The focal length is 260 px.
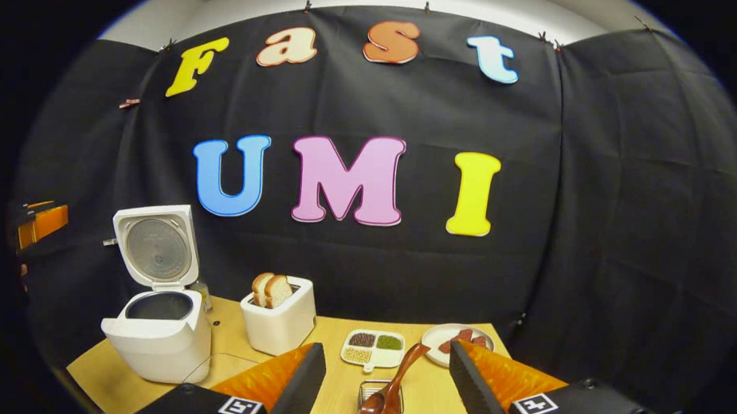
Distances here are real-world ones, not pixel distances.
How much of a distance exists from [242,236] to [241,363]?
51.5 centimetres

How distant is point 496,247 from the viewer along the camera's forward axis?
0.797 metres

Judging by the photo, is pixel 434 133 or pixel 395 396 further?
pixel 434 133

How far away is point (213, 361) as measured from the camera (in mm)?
459

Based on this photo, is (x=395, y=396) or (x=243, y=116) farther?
(x=243, y=116)

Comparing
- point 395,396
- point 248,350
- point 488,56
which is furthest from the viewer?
point 488,56

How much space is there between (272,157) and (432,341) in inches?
32.42

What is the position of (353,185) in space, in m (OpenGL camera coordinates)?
(-0.048, 0.079, -0.807)

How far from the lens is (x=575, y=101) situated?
657mm

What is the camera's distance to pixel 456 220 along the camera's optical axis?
79.6cm

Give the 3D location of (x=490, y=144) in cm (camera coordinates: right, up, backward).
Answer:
(40.3, 24.8, -76.6)

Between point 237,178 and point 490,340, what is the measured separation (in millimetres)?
1003

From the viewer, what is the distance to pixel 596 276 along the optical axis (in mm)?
547

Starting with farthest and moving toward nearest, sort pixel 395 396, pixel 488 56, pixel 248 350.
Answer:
pixel 488 56, pixel 248 350, pixel 395 396

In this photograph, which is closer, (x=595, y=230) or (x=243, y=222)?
(x=595, y=230)

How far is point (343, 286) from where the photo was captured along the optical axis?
0.842 m

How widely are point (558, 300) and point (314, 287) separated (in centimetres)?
90.4

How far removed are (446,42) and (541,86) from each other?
0.412 meters

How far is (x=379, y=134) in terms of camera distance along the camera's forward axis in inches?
30.94

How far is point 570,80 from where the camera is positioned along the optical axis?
2.178 feet

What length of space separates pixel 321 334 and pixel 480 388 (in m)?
0.695

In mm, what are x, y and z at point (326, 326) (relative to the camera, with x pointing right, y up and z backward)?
(-137, -411, -699)

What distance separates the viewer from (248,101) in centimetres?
80.3
